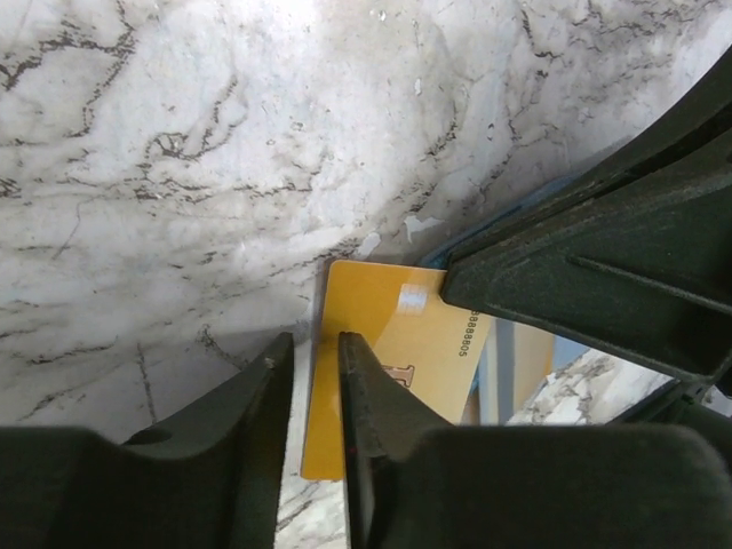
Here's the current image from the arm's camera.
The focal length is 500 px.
Q1. what sideways move puts the gripper in line with the tan credit card?
A1. right 3 cm

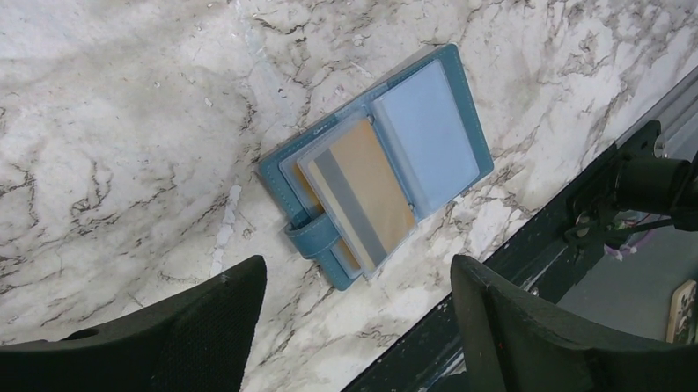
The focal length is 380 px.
Q2. what sideways move puts the gripper in line with the tan credit card at pixel <346, 167>?
A2. left 1 cm

